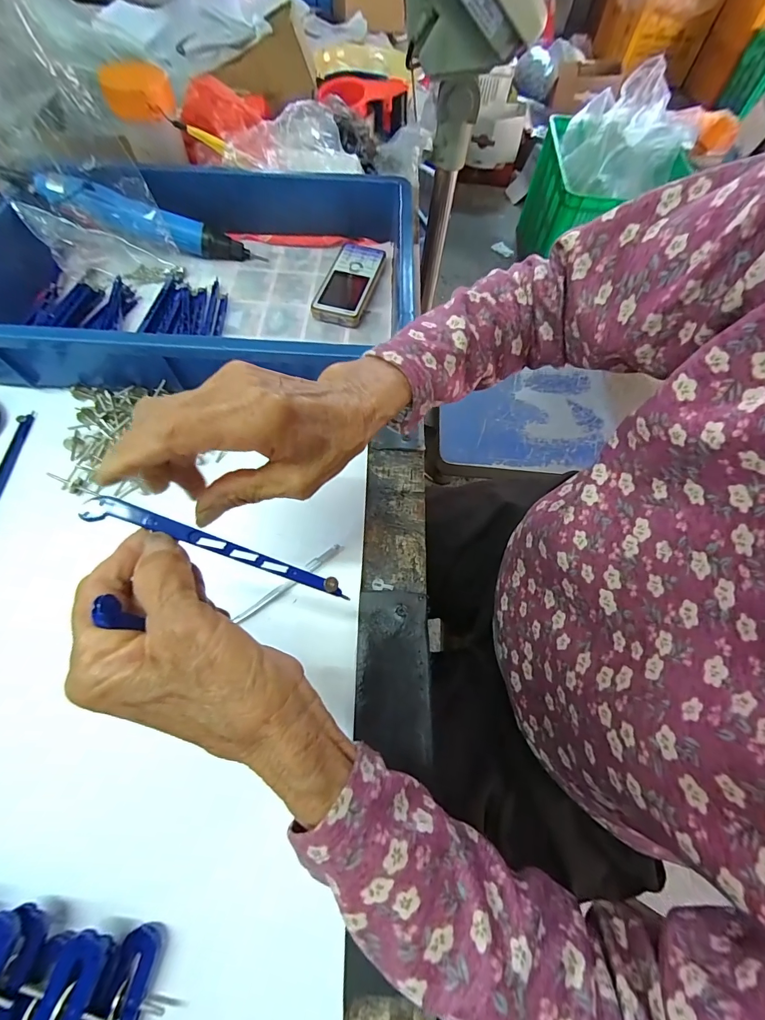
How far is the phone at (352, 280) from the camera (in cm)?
45.3
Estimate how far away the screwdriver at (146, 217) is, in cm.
44.2
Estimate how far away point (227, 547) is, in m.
0.181
